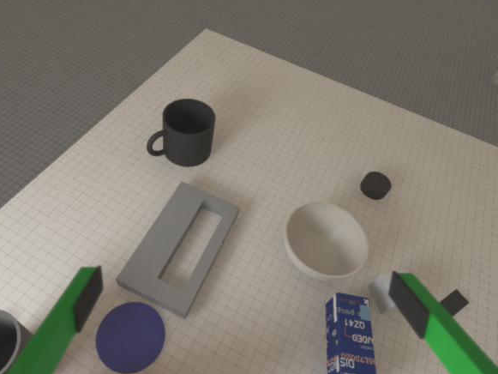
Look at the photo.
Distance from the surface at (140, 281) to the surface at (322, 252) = 27.9 cm
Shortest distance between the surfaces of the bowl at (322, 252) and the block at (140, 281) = 7.8 cm
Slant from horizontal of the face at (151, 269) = 0 deg
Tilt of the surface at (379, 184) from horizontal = 0 deg
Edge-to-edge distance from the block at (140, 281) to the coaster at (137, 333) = 0.6 cm
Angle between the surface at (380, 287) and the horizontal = 90 deg
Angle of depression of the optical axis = 52 deg
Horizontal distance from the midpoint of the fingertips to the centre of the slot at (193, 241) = 20.2 cm
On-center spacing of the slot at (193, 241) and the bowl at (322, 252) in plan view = 18.9 cm
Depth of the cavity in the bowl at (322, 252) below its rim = 5.1 cm
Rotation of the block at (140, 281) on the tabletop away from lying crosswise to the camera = 69 deg
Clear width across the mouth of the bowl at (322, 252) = 11.8 cm
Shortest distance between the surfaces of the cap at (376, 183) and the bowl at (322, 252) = 10.9 cm
